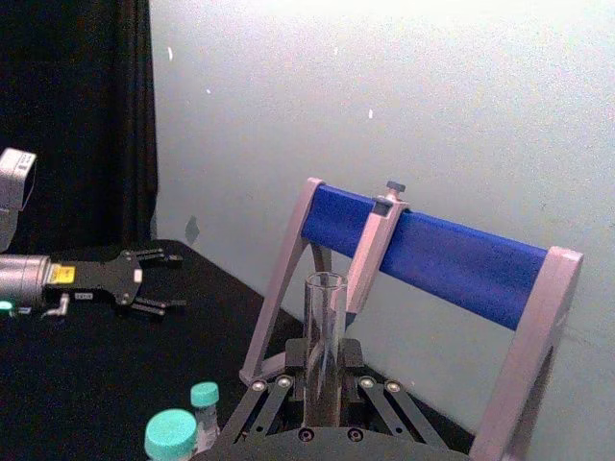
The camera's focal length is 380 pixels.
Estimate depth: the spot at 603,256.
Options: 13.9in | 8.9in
13.9in
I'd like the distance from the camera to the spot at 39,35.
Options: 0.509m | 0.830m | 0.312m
0.830m
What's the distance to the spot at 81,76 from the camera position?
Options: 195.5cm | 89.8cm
89.8cm
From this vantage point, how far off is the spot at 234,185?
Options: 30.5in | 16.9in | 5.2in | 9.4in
30.5in
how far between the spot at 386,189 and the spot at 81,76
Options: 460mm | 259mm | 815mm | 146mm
815mm
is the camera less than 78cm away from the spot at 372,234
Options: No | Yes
Yes
